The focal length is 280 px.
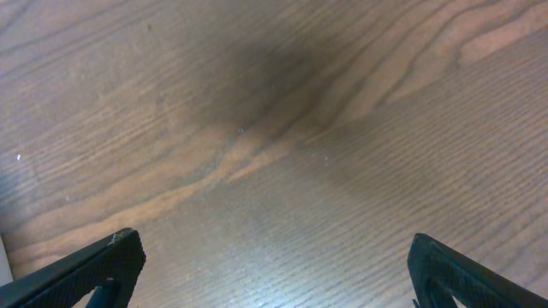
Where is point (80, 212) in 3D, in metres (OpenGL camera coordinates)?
(-0.178, -0.055, -0.255)

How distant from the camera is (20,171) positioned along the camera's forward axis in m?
0.270

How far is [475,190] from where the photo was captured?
215mm

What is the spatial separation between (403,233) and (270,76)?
0.173m

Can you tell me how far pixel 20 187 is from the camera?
0.267 m

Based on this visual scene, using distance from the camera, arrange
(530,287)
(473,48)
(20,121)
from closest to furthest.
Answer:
(530,287)
(473,48)
(20,121)

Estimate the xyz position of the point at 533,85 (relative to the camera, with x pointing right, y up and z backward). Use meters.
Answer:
(0.210, 0.054, -0.221)

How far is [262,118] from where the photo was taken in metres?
0.247

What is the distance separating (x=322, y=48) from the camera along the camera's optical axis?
0.818ft

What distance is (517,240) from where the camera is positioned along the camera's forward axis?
20.6cm

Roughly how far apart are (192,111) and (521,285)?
0.295 metres

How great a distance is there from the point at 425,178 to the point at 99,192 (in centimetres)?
28.5

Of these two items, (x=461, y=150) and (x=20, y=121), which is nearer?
(x=461, y=150)

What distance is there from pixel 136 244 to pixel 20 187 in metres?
0.261

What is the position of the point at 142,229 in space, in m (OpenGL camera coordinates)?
(-0.114, -0.068, -0.245)

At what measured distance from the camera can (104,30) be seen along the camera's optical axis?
11.15 inches

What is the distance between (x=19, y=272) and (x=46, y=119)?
146mm

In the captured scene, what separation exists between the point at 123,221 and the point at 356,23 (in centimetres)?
27.5

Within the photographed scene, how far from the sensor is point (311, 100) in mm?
243

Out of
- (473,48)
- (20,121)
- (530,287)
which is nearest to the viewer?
(530,287)

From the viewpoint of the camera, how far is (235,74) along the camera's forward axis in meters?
0.256

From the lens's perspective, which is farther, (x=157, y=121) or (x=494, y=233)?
(x=157, y=121)
